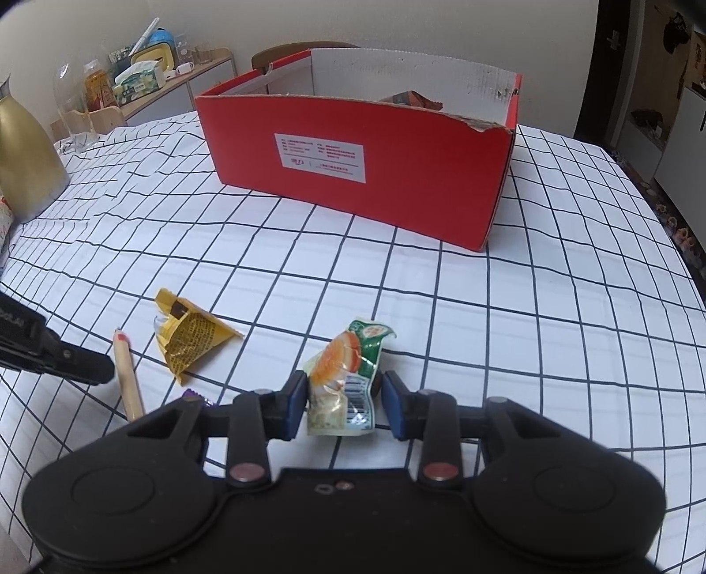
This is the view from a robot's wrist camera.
What is the true 3D distance from the red cardboard box at 362,164 to the sausage stick at 128,375? Roughly is fine.
roughly 23 cm
What is the true 3D distance from point 448,372 to point 129,241? Roughly is fine.
roughly 32 cm
What is the true 3D distance from point 223,94 to point 447,224? Roughly is fine.
roughly 26 cm
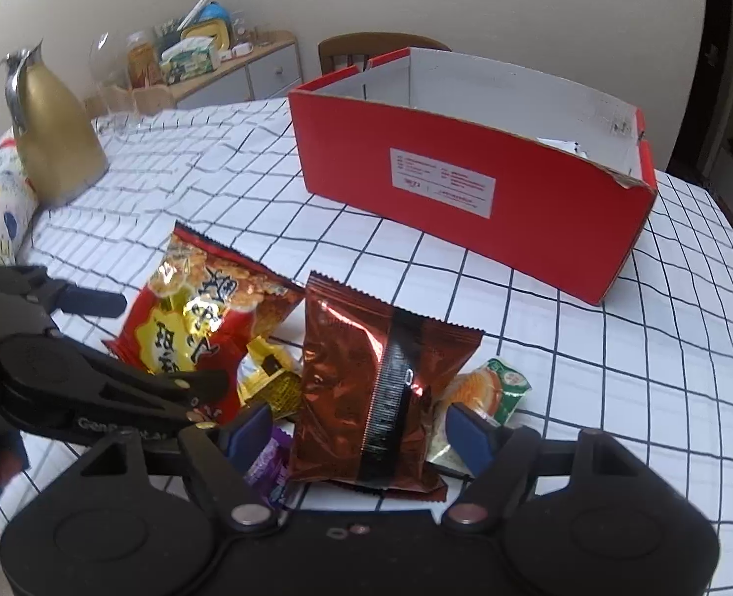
What is the true 3D distance from point 647,297 to the shiny brown bag at 385,380? Roughly is fine.
roughly 25 cm
What is the true 3D distance from point 137,480 to point 556,107? Roughly is fine.
roughly 44 cm
What is the true 3D distance from point 202,243 to point 363,454? Roughly is fine.
roughly 16 cm
